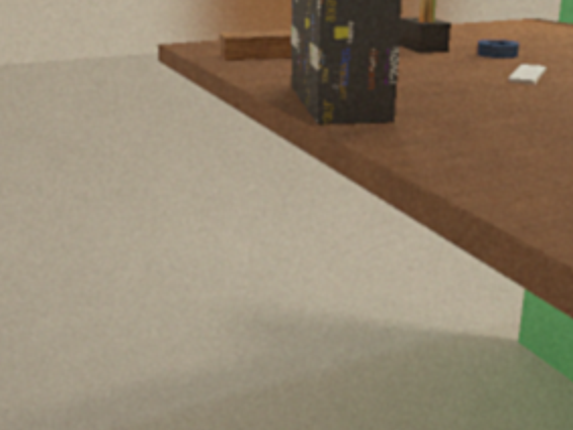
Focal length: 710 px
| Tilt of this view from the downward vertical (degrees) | 67° |
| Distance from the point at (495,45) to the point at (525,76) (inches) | 5.9 in |
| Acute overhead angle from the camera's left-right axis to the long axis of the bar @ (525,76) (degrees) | 63° |
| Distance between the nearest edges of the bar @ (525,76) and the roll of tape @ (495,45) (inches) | 2.9 in |
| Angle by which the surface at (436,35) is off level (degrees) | 90° |
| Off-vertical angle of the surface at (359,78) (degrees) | 0° |
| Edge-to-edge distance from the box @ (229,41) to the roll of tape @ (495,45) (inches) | 10.4 in |
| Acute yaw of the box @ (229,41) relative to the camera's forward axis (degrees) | 77° |
